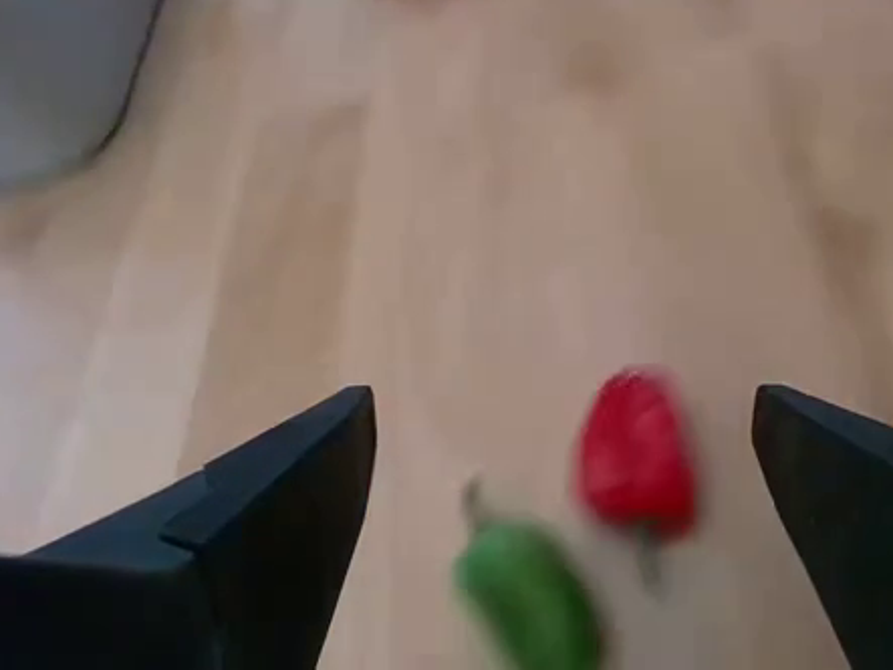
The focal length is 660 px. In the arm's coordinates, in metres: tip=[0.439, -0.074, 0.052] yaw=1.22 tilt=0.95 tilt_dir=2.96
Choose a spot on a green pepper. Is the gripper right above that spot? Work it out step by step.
Green pepper: pixel (521, 582)
Spot straight below the gripper: (593, 498)
Error right in the image ≈ -0.016 m
Error up in the image ≈ -0.017 m
Image right, in the arm's axes = (cos(yaw), sin(yaw)) = (cos(1.22), sin(1.22)) = (0.344, 0.939)
Image up, in the arm's axes = (-sin(yaw), cos(yaw)) = (-0.939, 0.344)
Move = error right × image right + error up × image up = -0.016 × (0.344, 0.939) + (-0.017) × (-0.939, 0.344) = (0.010, -0.021) m
Target = tip + move = (0.439, -0.074) + (0.010, -0.021) = (0.449, -0.095) m
Distance to move = √(0.010² + (-0.021)²) = 0.023 m
Lined up (within 0.02 m)? 0.023 ≥ 0.02, so no
